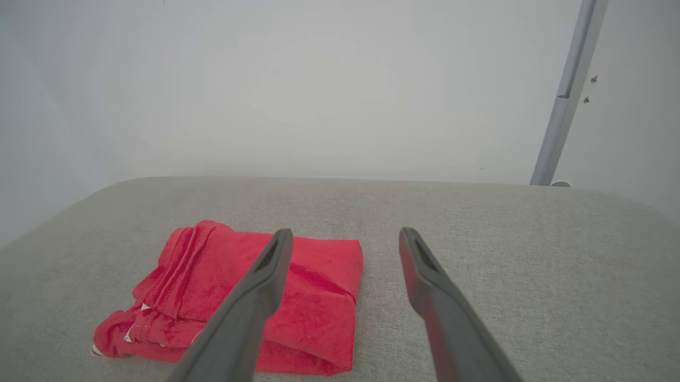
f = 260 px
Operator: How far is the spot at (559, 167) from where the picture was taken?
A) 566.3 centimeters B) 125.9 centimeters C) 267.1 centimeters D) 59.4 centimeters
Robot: D
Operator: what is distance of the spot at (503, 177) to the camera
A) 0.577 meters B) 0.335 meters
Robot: A
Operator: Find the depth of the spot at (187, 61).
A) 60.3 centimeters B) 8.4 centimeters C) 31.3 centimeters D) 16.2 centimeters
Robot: A
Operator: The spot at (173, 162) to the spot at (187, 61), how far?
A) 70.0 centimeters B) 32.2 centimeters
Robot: B
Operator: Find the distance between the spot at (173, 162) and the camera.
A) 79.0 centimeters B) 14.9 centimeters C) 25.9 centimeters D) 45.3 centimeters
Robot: A
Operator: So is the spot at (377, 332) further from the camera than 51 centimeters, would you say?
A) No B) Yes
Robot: A
